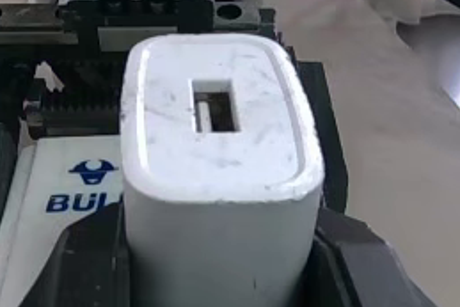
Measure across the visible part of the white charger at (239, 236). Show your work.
Physical size ≈ 2.1 cm
Edges: (128, 241), (311, 234)
Size in the image = √((311 − 128)² + (241 − 234)²) = 183 px
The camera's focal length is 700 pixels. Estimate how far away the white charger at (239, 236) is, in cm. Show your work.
Depth = focal length × physical size / size in the image = 700 × 2.1 / 183 = 8.0 cm
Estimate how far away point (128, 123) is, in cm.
8.7
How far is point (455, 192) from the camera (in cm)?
19.6
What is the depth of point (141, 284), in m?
0.085
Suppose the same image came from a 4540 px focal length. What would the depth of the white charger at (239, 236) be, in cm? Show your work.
Depth = focal length × physical size / size in the image = 4540 × 2.1 / 183 = 52.1 cm
